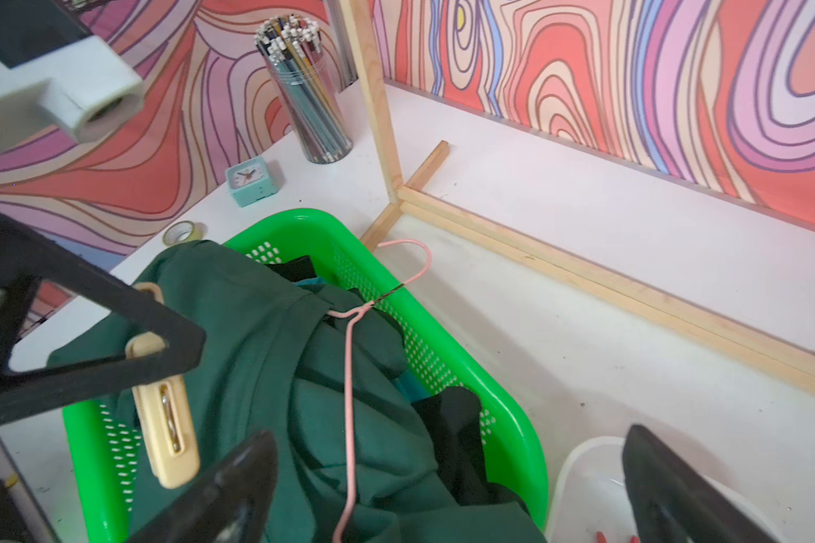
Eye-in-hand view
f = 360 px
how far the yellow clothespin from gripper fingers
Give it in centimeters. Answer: 13.3 cm.
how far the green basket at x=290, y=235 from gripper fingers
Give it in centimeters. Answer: 37.7 cm.
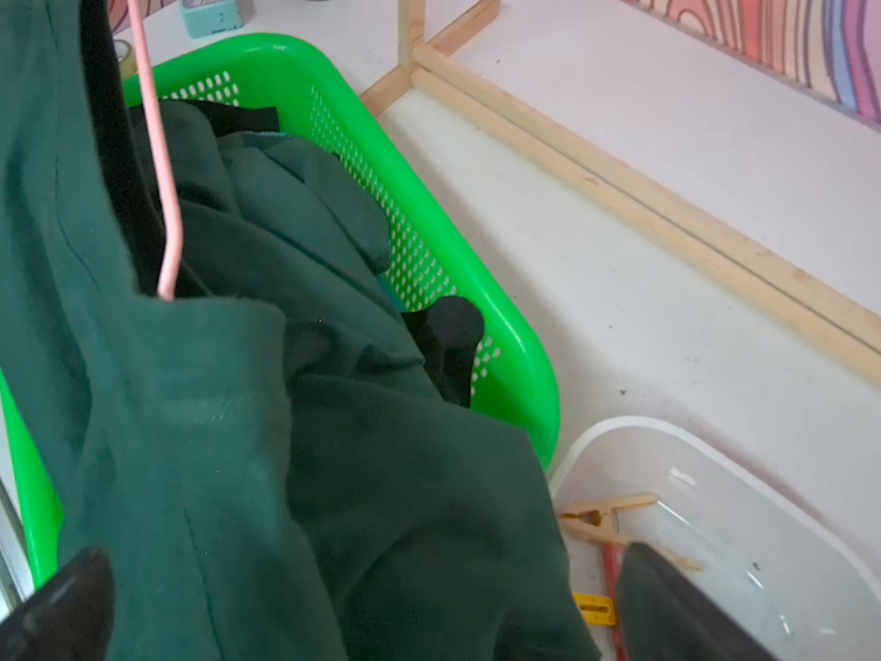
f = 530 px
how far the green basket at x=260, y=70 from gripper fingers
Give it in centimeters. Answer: 41.1 cm.
